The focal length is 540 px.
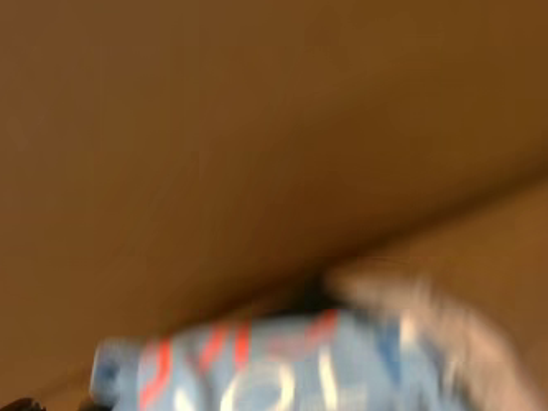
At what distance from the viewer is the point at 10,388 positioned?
0.461 m

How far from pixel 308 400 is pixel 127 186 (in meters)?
0.167

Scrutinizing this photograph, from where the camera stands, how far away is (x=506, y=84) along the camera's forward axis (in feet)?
1.225

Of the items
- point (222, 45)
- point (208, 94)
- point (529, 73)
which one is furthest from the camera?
point (529, 73)

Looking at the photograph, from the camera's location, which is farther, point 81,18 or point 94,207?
point 94,207

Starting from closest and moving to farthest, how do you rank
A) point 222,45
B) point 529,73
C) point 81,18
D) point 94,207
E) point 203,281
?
1. point 81,18
2. point 222,45
3. point 94,207
4. point 529,73
5. point 203,281

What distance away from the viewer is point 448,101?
36.6cm

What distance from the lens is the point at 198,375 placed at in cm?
28.9

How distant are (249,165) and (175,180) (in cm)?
4.8

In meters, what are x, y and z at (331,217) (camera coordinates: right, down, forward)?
(0.046, 0.010, 0.425)

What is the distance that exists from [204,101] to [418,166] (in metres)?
0.187

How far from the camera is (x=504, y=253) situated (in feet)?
1.424

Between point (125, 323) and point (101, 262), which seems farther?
point (125, 323)

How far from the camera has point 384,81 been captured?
1.096 ft

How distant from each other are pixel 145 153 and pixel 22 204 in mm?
77

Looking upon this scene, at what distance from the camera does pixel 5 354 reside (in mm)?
421

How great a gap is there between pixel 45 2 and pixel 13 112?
61 millimetres

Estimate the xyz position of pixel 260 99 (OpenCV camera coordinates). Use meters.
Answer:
(-0.007, -0.061, 0.314)

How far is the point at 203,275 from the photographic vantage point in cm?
42.7

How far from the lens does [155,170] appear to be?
0.329 metres

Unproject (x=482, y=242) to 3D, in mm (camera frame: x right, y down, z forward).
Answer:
(179, 32, 447)

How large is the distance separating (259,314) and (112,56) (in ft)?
0.900

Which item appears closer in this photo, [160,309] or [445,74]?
[445,74]
